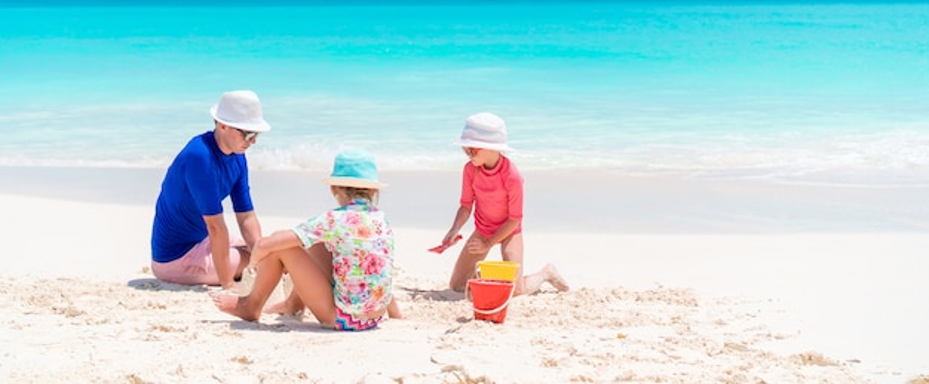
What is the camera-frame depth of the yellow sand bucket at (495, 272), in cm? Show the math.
Edges: (477, 269), (517, 271)
Actual size parallel to the image plane ≈ 17.5 cm
Size in pixels = √((517 - 477)² + (271 - 269)²) = 40 px
Focal length ≈ 1170 px
Distance from the camera = focal length · actual size / size in pixels = 1170 · 17.5 / 40 = 511.9 cm
